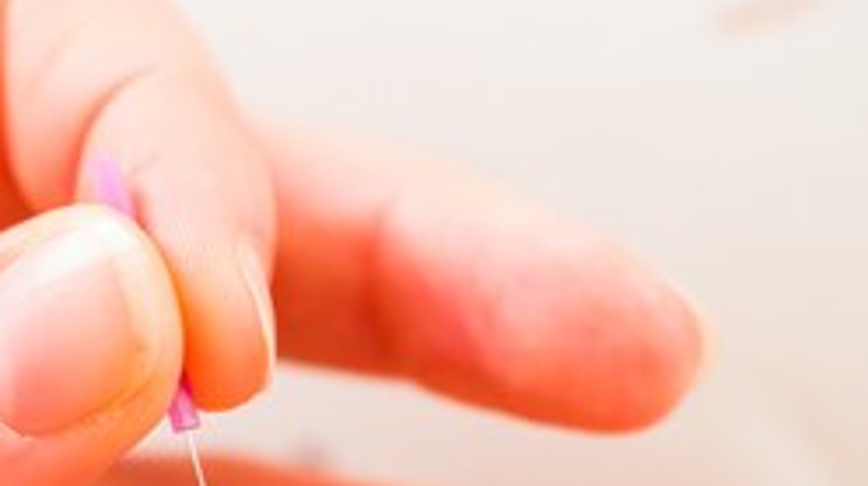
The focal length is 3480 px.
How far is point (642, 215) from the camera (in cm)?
24.2
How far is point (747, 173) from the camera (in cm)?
23.9
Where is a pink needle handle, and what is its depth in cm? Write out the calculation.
Position in the image: (124, 204)
Edges: (103, 159), (190, 428)
Size in the image = √((190 − 103)² + (428 − 159)²) = 283 px
Real size ≈ 1.7 cm
Depth = focal length × real size / size in the image = 3480 × 1.7 / 283 = 20.9 cm
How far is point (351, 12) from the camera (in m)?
0.245
